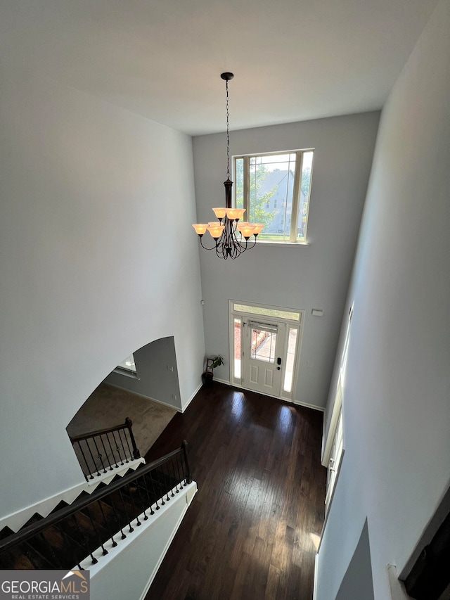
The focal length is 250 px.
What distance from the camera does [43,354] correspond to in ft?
8.04

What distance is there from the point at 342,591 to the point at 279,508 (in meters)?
2.02

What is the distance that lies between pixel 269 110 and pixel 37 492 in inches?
200

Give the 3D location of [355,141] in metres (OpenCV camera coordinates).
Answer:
(1.80, -2.19, 3.45)

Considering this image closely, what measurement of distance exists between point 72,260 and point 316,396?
4866mm

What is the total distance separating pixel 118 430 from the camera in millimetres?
3840

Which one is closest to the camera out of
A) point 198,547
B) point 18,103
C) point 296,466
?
point 18,103

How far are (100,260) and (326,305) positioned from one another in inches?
142

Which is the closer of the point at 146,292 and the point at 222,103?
the point at 222,103

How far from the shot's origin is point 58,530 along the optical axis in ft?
8.45

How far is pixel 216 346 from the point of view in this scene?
571 centimetres

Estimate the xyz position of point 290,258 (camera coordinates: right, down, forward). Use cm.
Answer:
(115, -73, 437)

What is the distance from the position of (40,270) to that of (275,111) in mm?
3306

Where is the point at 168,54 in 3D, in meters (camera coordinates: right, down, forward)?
(-0.44, -1.90, 1.93)

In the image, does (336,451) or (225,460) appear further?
(225,460)

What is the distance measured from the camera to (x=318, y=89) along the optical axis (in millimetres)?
2600

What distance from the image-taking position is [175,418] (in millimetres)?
5102

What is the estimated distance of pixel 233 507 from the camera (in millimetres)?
3570

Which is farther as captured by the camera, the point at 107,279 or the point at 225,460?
the point at 225,460

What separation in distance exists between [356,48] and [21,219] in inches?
118

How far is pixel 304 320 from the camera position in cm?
466

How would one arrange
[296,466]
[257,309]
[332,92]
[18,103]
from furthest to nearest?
[257,309] > [296,466] > [332,92] > [18,103]

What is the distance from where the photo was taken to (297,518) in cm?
344
